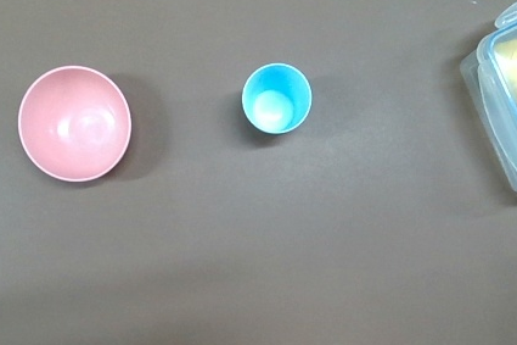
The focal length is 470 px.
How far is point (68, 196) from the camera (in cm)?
61.2
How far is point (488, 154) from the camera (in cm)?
59.8
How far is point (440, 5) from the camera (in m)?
0.58
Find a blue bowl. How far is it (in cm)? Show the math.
Position in the image: (277, 92)
Opposite edges: (276, 64), (276, 133)
Apparent span = 133 - 64 = 69 px
True span: about 8.4 cm
Depth = focal length * true span / apparent span = 470 * 8.4 / 69 = 57.2 cm
